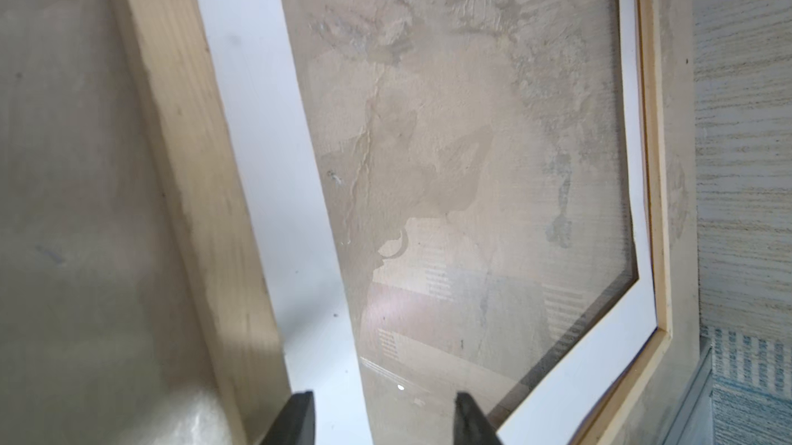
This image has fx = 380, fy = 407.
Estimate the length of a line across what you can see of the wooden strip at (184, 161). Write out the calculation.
True size ≈ 1.9 cm
Edge pixels: (157, 169), (231, 150)
Size in pixels = sqrt((231 - 157)^2 + (169 - 150)^2) = 76 px
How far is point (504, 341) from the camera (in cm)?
20.3
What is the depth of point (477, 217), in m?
0.188
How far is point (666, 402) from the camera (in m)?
0.382
